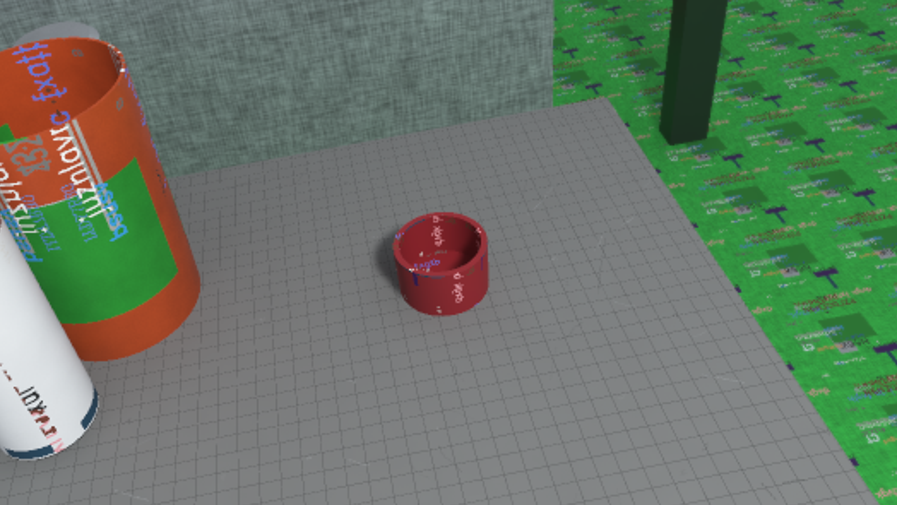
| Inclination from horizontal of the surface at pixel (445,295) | 89° |
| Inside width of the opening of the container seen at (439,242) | 1.8 in |
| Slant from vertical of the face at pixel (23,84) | 0° |
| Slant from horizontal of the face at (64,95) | 90° |
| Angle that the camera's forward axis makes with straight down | 47° |
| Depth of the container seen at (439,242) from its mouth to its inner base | 1.1 in |
